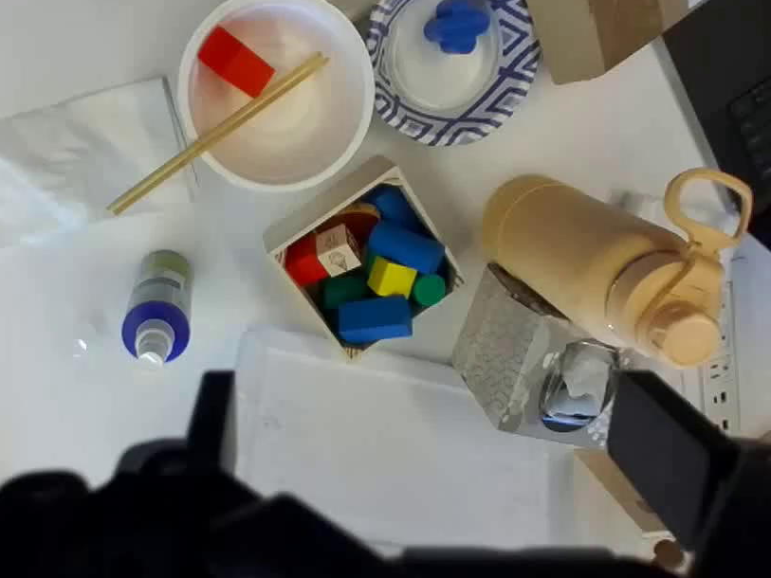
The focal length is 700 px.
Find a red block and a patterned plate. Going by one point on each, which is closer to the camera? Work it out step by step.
Red block: at (236, 62), depth: about 52.7 cm
Patterned plate: at (394, 80), depth: about 59.6 cm
Depths: 52.7 < 59.6
Closer to the camera: red block
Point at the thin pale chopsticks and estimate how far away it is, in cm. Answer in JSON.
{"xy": [219, 132], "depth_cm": 56.2}
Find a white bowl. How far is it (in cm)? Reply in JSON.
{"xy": [350, 150], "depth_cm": 56.5}
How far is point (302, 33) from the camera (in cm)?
56.2
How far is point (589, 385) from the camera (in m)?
0.570
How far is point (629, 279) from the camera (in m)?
0.458
